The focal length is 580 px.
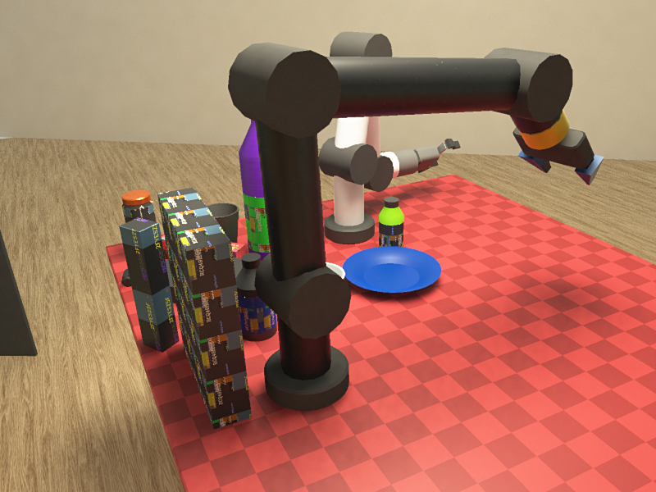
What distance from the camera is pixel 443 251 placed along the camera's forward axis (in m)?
1.21

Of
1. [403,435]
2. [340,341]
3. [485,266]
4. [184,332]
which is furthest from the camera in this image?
[485,266]

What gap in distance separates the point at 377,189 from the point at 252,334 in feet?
1.80

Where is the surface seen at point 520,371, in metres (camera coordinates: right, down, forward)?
(0.280, 0.183, 0.850)

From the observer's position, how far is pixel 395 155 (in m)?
1.38

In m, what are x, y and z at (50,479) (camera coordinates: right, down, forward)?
(-0.736, 0.618, 1.548)

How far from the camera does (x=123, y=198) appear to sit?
1.18 metres

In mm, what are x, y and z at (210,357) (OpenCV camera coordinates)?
(-145, 137, 719)

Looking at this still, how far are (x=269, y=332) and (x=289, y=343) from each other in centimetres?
17.5

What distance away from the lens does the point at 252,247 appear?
115.3 cm

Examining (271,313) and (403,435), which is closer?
(403,435)

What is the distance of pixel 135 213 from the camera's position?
3.861 feet

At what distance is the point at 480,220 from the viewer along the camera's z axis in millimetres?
1351

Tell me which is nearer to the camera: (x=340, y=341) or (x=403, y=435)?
(x=403, y=435)

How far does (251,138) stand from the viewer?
3.499ft

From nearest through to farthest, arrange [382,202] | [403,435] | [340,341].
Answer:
[403,435] < [340,341] < [382,202]

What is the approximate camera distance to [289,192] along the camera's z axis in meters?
0.67

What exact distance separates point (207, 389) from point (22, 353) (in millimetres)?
1613

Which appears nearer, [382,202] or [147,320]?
[147,320]

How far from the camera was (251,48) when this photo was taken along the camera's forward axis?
0.66 m

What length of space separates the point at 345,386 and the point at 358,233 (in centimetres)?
48.8

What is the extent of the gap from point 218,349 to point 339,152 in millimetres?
593

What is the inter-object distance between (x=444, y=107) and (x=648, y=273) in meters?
0.61
